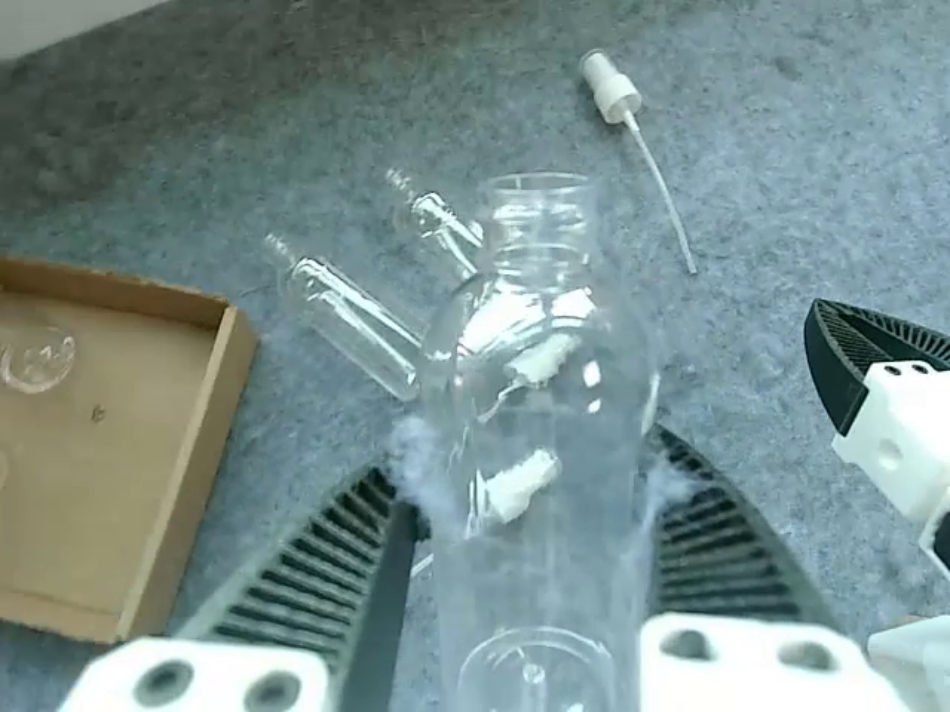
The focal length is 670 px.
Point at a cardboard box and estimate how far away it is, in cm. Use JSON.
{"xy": [201, 430], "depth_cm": 31.2}
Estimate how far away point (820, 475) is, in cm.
33.1
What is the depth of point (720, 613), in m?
0.09
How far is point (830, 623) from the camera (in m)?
0.08
